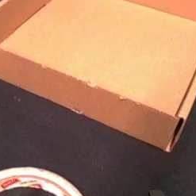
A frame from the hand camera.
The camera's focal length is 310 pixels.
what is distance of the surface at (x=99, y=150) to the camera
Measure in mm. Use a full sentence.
The estimated depth of the surface at (x=99, y=150) from the camera is 238 mm.
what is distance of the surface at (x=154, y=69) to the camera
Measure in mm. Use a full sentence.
The estimated depth of the surface at (x=154, y=69) from the camera is 307 mm.
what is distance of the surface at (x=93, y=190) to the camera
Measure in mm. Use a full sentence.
The estimated depth of the surface at (x=93, y=190) from the camera is 214 mm.
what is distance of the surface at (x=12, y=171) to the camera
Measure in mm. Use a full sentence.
The estimated depth of the surface at (x=12, y=171) from the camera is 211 mm.
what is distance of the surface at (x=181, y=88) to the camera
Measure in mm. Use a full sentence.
The estimated depth of the surface at (x=181, y=88) from the camera is 292 mm.
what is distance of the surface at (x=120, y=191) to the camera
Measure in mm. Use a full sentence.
The estimated depth of the surface at (x=120, y=191) from the camera is 215 mm.
